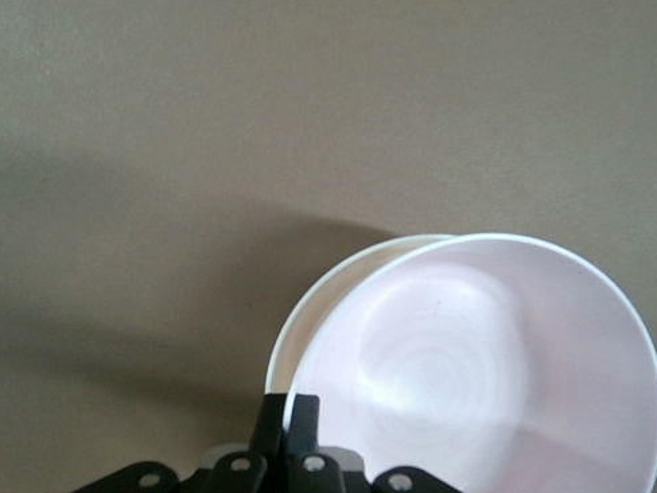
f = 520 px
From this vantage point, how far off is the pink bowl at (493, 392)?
It's about 8.0 in away.
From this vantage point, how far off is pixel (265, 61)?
It's about 8.2 in away.
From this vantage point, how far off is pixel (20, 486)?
It's about 8.4 in away.
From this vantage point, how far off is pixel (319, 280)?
It's about 8.4 in away.
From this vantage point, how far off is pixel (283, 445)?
It's about 5.4 in away.
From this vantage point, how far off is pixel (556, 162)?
It's about 9.0 in away.
